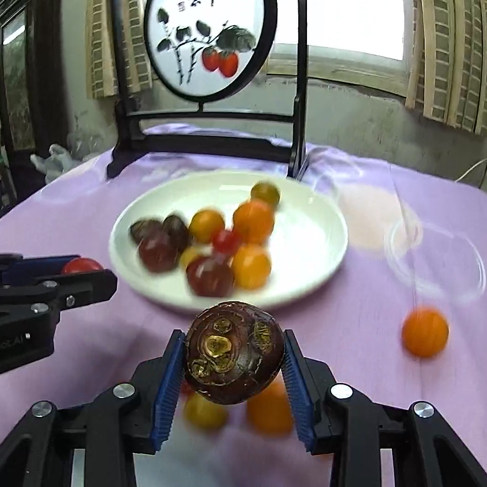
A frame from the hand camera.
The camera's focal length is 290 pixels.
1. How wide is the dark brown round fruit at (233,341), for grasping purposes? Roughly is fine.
~38 millimetres
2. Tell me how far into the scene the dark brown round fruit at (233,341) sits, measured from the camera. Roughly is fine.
~106 millimetres
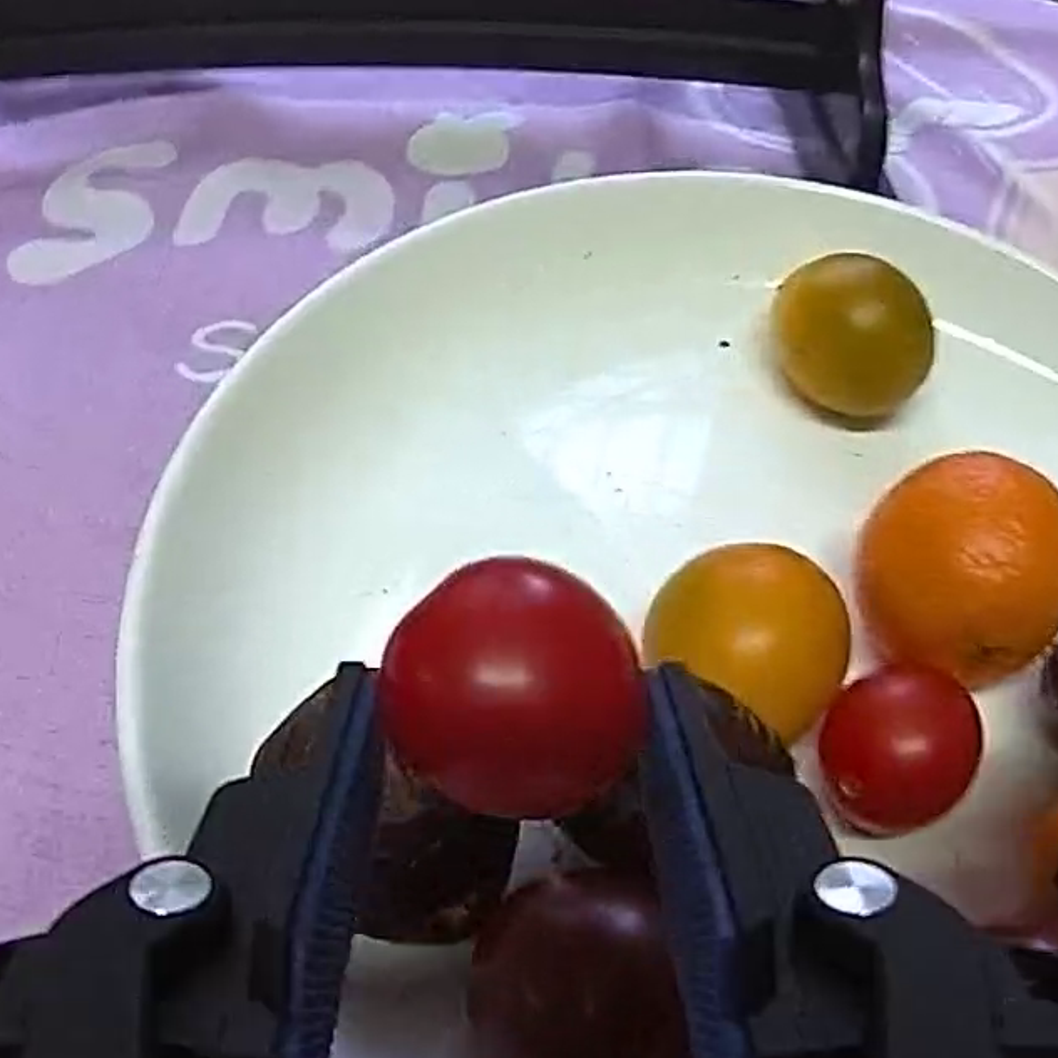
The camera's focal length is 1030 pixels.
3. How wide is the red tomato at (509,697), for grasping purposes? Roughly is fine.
~30 millimetres
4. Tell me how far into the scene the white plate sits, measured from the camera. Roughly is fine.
~242 millimetres
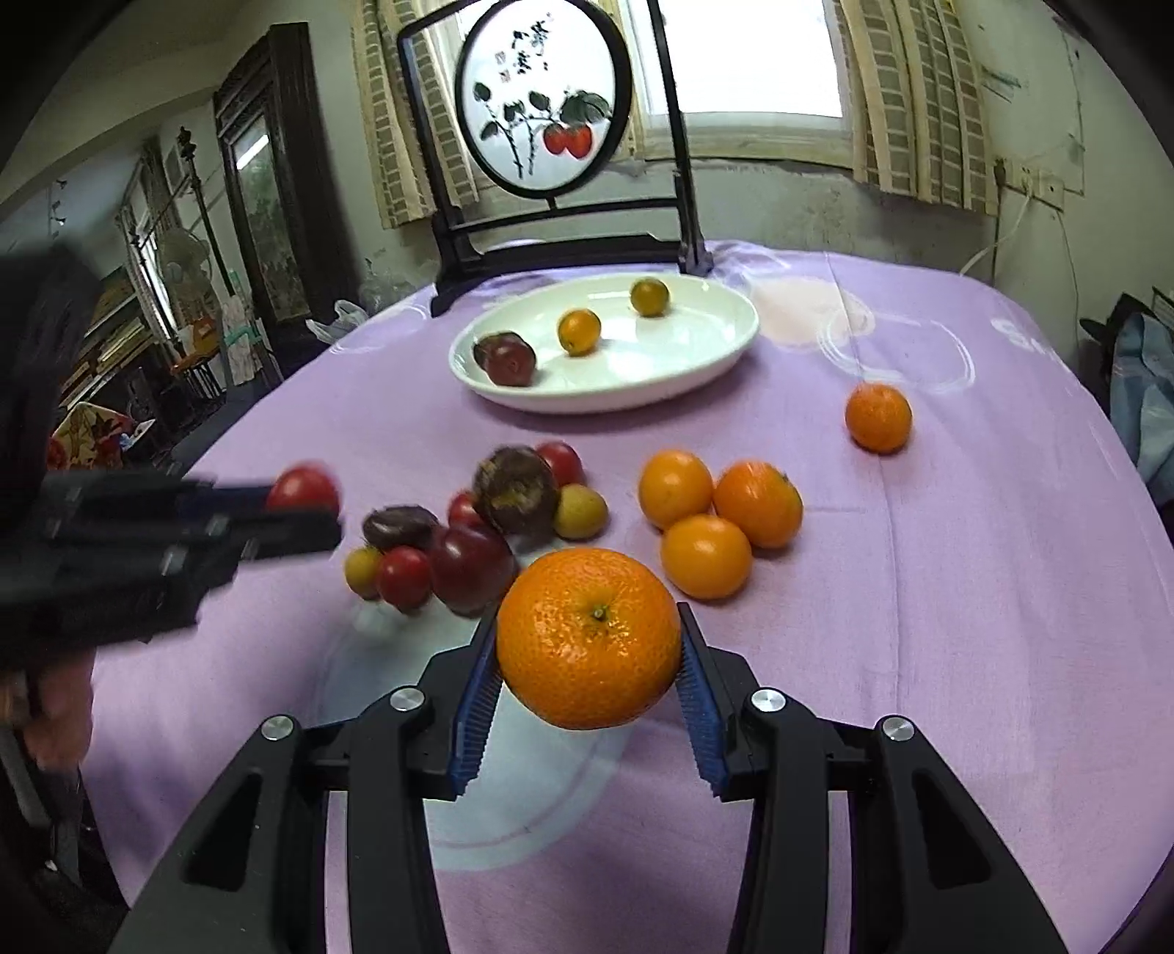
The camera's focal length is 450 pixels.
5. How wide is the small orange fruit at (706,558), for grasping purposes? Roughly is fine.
~38 millimetres
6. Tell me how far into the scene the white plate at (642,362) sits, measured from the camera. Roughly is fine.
~337 millimetres
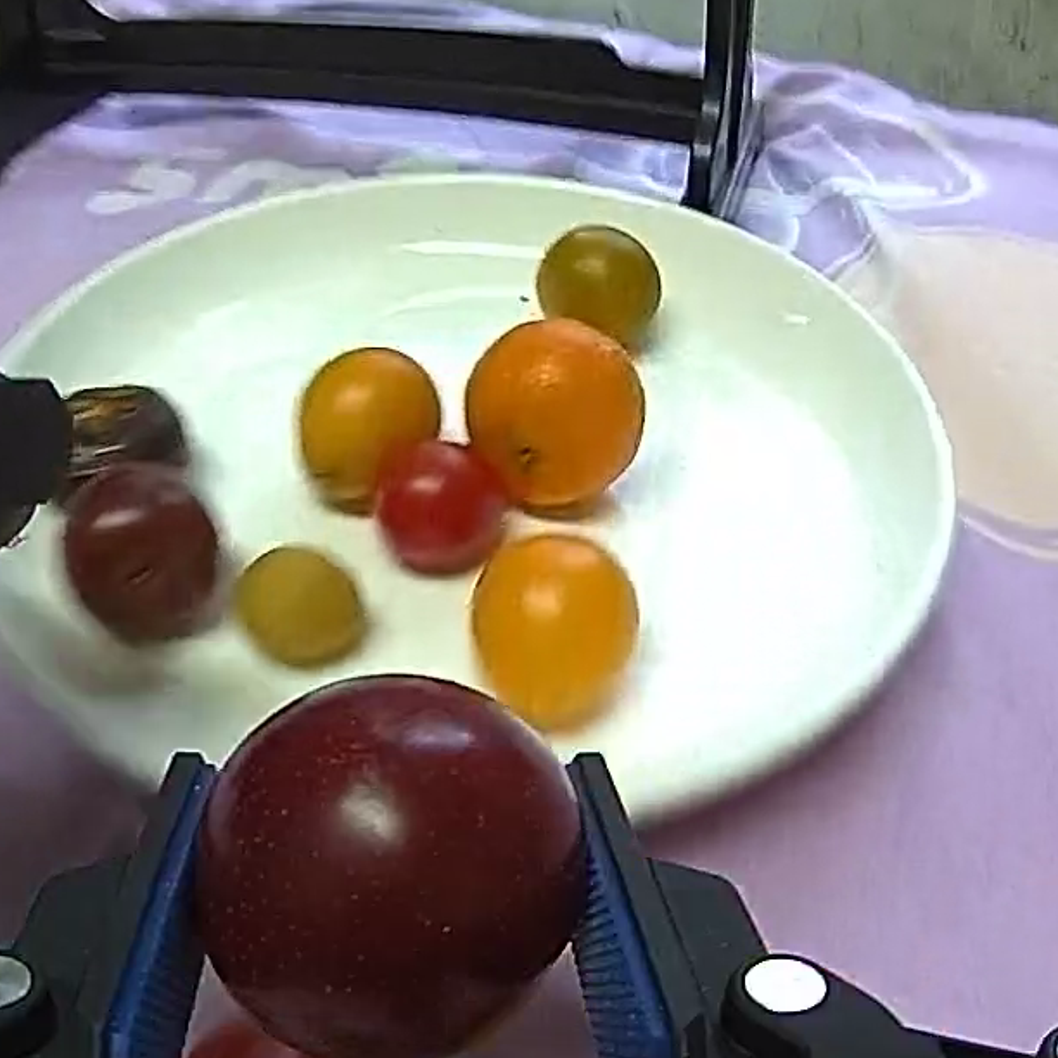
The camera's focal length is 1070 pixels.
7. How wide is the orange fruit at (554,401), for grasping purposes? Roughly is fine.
~43 millimetres
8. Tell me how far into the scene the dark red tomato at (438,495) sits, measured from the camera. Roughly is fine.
~245 millimetres
